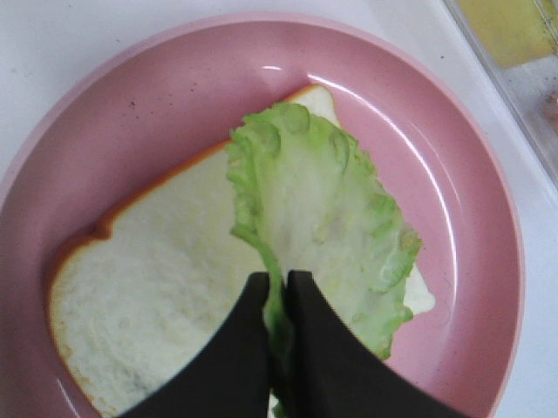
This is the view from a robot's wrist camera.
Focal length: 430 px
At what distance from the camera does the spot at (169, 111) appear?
16.5 cm

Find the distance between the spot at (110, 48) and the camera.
16.8 cm

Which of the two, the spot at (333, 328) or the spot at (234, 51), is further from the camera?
The spot at (234, 51)

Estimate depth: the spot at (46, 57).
16.2 cm

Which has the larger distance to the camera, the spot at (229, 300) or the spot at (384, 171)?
The spot at (384, 171)

